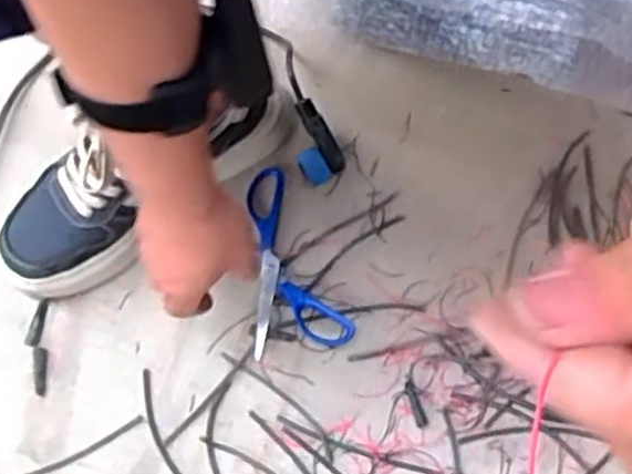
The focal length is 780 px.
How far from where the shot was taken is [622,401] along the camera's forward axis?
138 millimetres

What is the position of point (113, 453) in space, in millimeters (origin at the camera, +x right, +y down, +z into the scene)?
(-161, 175, 663)

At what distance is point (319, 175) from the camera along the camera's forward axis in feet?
2.26

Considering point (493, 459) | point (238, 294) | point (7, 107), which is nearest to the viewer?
point (493, 459)

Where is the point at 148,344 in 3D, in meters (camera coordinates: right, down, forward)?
(-0.138, 0.091, 0.682)

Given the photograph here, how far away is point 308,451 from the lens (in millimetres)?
639

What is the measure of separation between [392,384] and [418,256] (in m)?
0.11

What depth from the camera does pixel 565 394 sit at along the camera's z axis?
0.487ft

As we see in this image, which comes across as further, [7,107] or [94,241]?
[7,107]

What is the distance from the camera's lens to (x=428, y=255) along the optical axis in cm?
67.1

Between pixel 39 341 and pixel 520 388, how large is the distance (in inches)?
15.95

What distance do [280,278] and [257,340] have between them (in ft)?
0.18

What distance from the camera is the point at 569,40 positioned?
1.606 feet

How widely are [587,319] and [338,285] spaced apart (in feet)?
1.71

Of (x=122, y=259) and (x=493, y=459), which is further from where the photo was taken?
(x=122, y=259)

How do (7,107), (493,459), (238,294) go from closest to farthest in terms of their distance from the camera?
1. (493,459)
2. (238,294)
3. (7,107)

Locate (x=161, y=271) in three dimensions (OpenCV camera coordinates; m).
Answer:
(-0.102, 0.023, 0.542)

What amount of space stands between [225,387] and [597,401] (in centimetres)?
54.3

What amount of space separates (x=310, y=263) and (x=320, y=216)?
0.144 ft

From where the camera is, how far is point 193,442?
652 mm

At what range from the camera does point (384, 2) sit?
0.53 meters

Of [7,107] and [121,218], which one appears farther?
[7,107]

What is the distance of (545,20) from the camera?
1.620ft
